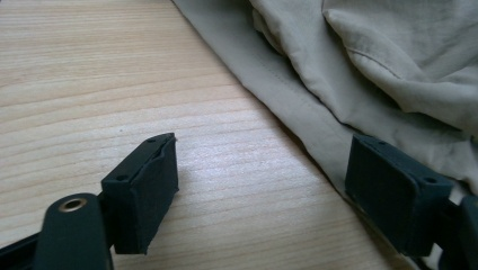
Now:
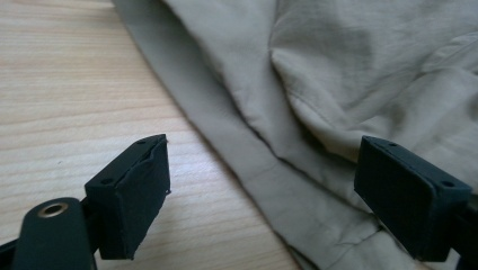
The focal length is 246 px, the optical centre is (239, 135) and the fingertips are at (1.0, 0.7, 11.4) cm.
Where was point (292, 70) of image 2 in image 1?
[355, 26]
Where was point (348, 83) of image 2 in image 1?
[421, 39]
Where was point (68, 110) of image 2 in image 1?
[124, 82]
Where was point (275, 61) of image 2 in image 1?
[333, 20]
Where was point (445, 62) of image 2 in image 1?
out of view
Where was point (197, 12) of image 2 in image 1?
out of view
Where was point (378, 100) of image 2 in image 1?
[460, 54]
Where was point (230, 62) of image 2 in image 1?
[286, 21]
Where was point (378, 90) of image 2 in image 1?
[458, 44]
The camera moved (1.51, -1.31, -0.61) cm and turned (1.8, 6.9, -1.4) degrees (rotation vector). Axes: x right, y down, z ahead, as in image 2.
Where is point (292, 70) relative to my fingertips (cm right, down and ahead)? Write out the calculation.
Match in image 1: (355, 26)
Lens distortion: small
Corrected for the turn = (355, 26) rotated by (-1.8, -6.9, 1.4) degrees = (322, 42)
Shift in x = 322 - 292 = 30 px
Pixels from centre = 322 - 239 = 83 px
Depth = (focal length * move right - pixels from centre * move ahead) / shift = (246 * 1.51 - 83 * (-0.61)) / 30 = (371.46 - (-50.63)) / 30 = 422.09 / 30 = 14.1 cm
Right of the camera = (x - centre x) * depth / focal length = (292 - 239) * 14.1 / 246 = 3.0 cm
Down from the camera = (y - centre y) * depth / focal length = (70 - 135) * 14.1 / 246 = -3.7 cm
Offset = (right, down, depth) - fingertips = (3.0, -3.7, 14.1) - (1.0, 0.7, 11.4) = (2.0, -4.4, 2.7) cm
Would closing now pinch that exact spot? no
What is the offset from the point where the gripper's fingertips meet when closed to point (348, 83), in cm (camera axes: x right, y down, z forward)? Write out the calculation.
Match in image 1: (421, 39)
Lens distortion: small
Corrected for the turn = (421, 39) rotated by (-1.8, -6.9, 1.4) degrees = (379, 58)
Shift in x = 379 - 348 = 31 px
Pixels from centre = 379 - 239 = 140 px
Depth = (focal length * move right - pixels from centre * move ahead) / shift = (246 * 1.51 - 140 * (-0.61)) / 31 = (371.46 - (-85.4)) / 31 = 456.86 / 31 = 14.7 cm
Right of the camera = (x - centre x) * depth / focal length = (348 - 239) * 14.7 / 246 = 6.5 cm
Down from the camera = (y - centre y) * depth / focal length = (83 - 135) * 14.7 / 246 = -3.1 cm
Offset = (right, down, depth) - fingertips = (6.5, -3.1, 14.7) - (1.0, 0.7, 11.4) = (5.5, -3.8, 3.3) cm
Would closing now pinch that exact spot? no
